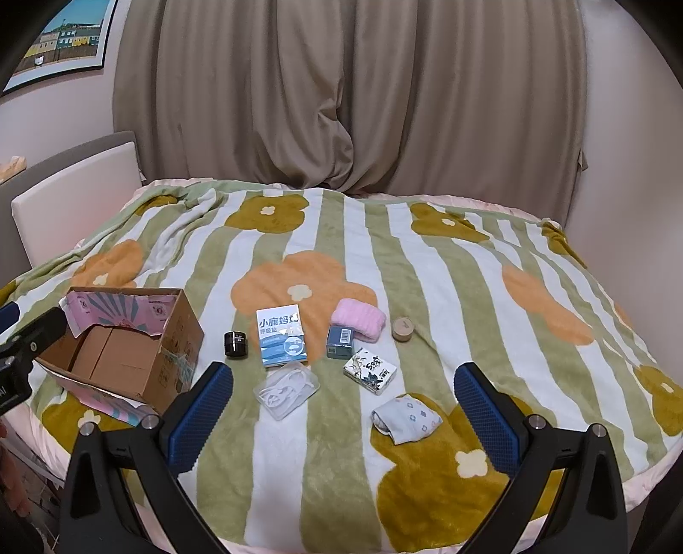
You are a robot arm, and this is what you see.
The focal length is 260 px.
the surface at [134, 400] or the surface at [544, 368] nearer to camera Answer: surface at [134, 400]
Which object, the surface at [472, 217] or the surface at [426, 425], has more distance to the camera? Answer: surface at [472, 217]
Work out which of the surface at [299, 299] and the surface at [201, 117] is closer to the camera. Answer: surface at [299, 299]
